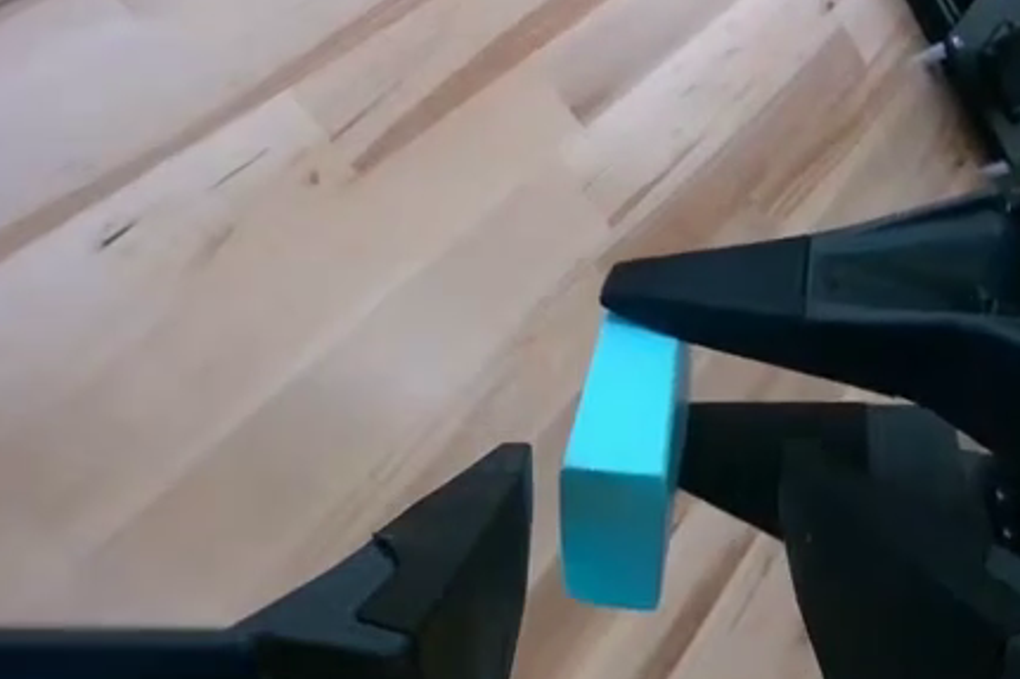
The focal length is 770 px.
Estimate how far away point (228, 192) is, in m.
0.28
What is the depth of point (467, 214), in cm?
34.1
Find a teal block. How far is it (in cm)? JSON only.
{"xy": [623, 481], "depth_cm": 11.2}
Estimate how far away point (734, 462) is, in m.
0.17
